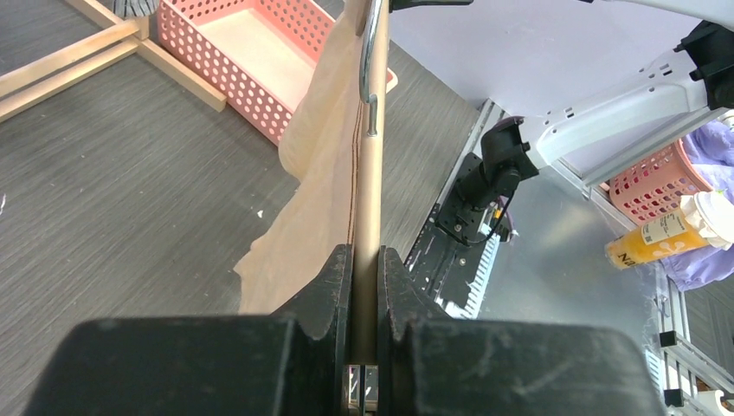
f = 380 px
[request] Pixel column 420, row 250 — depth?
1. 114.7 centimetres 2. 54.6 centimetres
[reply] 2. 54.6 centimetres
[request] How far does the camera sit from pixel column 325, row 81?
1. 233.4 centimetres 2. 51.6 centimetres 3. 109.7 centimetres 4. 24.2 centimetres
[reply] 4. 24.2 centimetres
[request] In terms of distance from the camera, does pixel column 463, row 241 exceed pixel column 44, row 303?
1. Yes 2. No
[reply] 1. Yes
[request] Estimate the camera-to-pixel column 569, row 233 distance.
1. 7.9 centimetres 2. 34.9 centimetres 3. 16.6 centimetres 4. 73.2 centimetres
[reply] 4. 73.2 centimetres
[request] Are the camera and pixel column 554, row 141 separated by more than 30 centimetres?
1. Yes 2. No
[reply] 1. Yes
